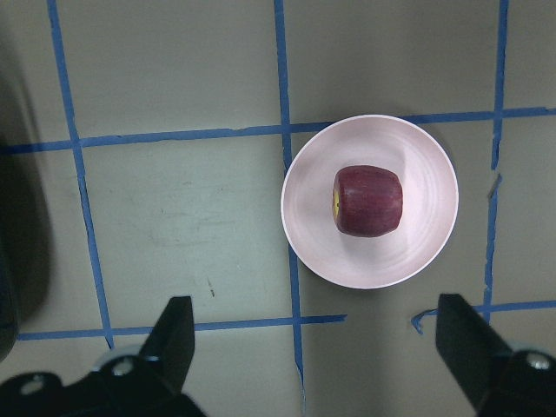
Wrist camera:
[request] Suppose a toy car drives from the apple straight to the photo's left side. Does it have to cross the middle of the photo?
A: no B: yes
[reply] B
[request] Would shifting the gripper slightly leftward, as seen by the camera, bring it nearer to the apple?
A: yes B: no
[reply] B
